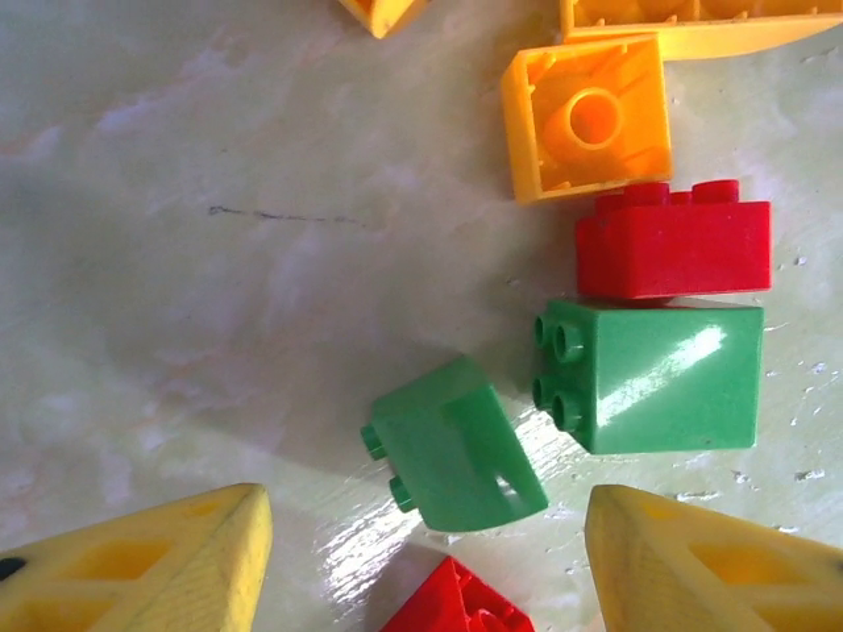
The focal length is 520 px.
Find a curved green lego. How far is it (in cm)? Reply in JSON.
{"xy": [455, 447], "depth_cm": 11.3}
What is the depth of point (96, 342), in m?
0.131
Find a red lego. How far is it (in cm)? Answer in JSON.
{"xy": [455, 603], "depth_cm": 12.7}
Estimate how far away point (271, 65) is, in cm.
12.7
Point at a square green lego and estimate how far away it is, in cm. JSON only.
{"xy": [653, 374], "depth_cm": 11.0}
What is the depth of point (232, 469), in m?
0.137
